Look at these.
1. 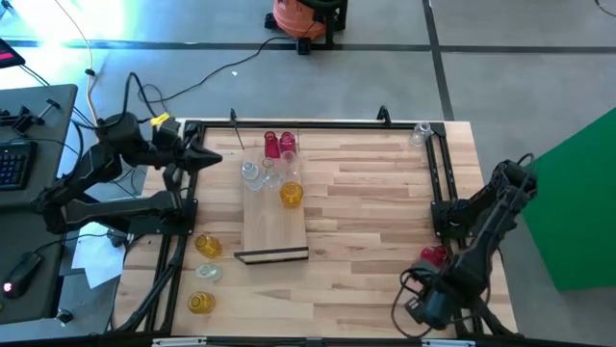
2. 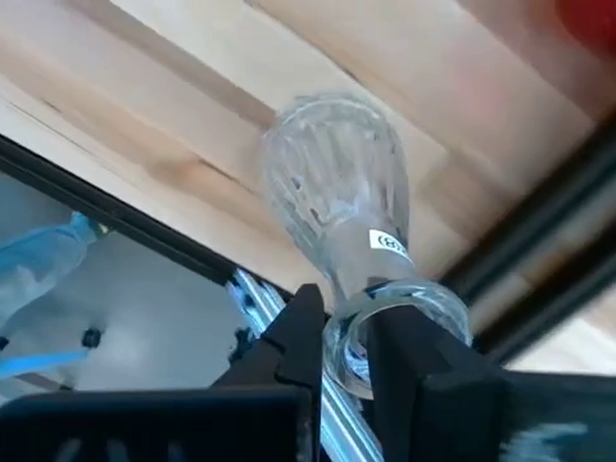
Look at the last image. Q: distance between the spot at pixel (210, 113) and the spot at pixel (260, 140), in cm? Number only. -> 2.9
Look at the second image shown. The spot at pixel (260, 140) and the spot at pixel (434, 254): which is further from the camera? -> spot at pixel (434, 254)
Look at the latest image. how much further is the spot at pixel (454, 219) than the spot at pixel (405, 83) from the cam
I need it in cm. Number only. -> 3.7
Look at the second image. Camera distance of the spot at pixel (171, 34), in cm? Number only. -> 19.5
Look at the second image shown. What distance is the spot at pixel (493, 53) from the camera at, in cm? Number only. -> 19.7
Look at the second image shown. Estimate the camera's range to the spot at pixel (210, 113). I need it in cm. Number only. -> 21.4
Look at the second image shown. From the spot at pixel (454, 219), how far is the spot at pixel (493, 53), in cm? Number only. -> 8.9
